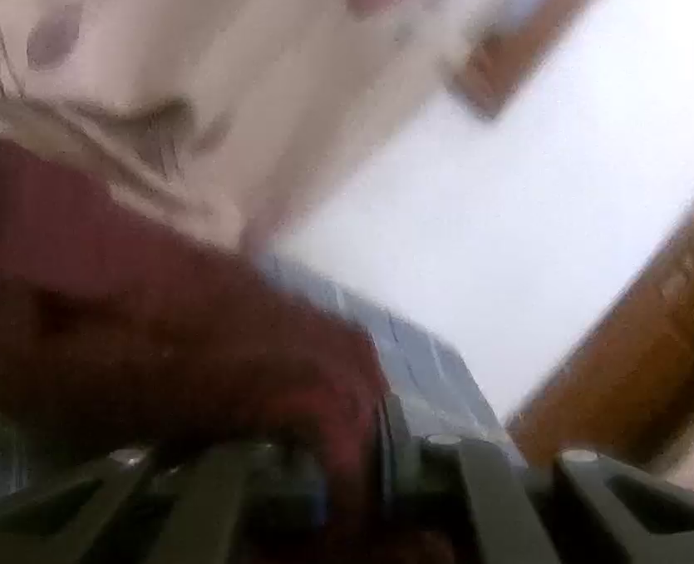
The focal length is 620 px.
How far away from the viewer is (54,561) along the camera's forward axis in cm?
6.2

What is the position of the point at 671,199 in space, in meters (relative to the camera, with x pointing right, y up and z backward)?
(0.580, 0.144, -1.019)

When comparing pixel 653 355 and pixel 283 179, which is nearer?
pixel 283 179

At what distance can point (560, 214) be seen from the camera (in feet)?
3.146

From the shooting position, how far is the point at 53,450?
0.951 ft

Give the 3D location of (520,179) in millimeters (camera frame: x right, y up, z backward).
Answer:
(257, 151, -904)

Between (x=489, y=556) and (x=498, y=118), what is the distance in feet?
2.761

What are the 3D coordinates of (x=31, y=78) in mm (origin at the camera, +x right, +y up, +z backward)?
(-323, 204, -563)

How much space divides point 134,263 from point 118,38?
0.307 metres

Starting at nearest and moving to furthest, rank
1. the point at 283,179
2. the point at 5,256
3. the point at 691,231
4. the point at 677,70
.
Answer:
the point at 5,256 → the point at 283,179 → the point at 677,70 → the point at 691,231

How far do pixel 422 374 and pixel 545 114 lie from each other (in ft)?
1.347

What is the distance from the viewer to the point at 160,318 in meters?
0.412

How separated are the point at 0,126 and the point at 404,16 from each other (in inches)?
18.56

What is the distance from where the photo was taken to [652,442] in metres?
1.372

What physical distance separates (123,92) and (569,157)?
64.9 centimetres

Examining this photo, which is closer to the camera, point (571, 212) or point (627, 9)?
point (627, 9)

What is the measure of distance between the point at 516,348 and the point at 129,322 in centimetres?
82.0

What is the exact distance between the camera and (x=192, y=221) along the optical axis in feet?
2.298

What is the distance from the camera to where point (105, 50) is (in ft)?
1.946

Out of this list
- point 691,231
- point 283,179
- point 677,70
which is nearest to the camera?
point 283,179

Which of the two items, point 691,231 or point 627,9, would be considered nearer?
point 627,9

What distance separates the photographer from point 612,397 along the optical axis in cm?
122.8

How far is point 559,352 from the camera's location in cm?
111.4
